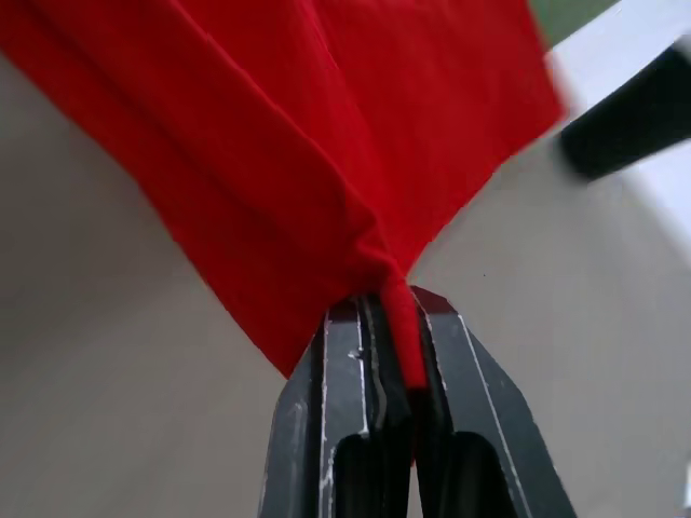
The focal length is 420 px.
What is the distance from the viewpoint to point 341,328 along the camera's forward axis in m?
0.071

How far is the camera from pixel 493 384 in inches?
2.46

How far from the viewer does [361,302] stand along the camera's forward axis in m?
0.077

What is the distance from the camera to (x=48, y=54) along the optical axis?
141 mm

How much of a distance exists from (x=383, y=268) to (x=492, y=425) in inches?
1.37

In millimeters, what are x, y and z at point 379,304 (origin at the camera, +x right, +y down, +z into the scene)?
(6, 9, 77)

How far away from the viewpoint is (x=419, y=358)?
66 mm

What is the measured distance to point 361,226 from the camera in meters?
0.090

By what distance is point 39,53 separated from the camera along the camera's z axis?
0.142 m

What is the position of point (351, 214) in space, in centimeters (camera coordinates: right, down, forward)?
(0.1, -0.9, 9.0)

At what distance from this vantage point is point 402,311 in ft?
0.241

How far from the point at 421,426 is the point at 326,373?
0.016 meters

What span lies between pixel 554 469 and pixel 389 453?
22 mm

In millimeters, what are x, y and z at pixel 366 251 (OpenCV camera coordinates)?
(4, -1, 83)

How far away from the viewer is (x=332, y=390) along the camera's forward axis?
6.1 cm

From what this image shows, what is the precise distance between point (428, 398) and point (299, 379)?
0.76 inches

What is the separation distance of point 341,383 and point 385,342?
0.011 meters
